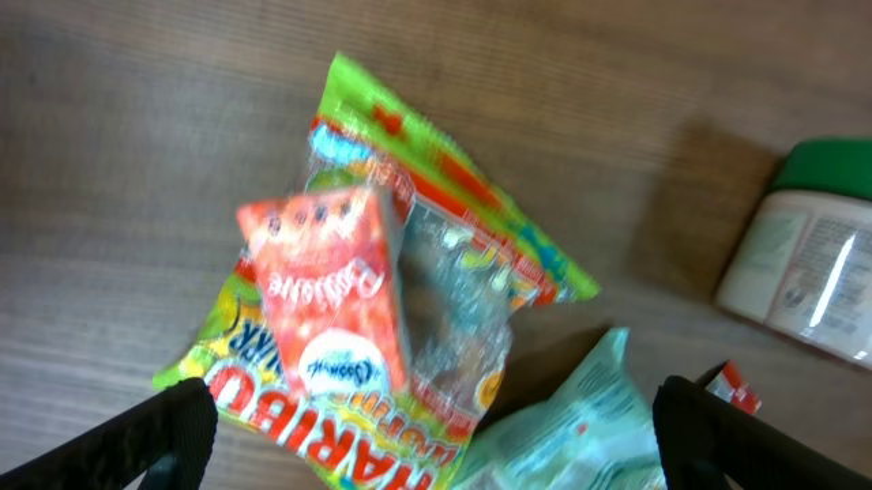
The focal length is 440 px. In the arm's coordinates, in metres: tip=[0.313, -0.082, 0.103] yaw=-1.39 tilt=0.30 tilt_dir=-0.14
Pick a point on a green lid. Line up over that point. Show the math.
Green lid: pixel (827, 165)
Going straight down, the gripper lands at: (414, 294)
Offset right in the image ≈ 0.169 m
Offset up in the image ≈ 0.053 m
Image right, in the arm's axes = (cos(yaw), sin(yaw)) = (cos(-1.39), sin(-1.39)) = (0.180, -0.984)
Image up, in the arm's axes = (-sin(yaw), cos(yaw)) = (0.984, 0.180)
Move = offset right × image right + offset up × image up = 0.169 × (0.180, -0.984) + 0.053 × (0.984, 0.180) = (0.083, -0.157) m
Target = tip + move = (0.313, -0.082) + (0.083, -0.157) = (0.396, -0.239) m
Length of the move = √(0.083² + (-0.157)²) = 0.178 m
Lined up before the move (within 0.02 m)? 0.178 ≥ 0.02, so no
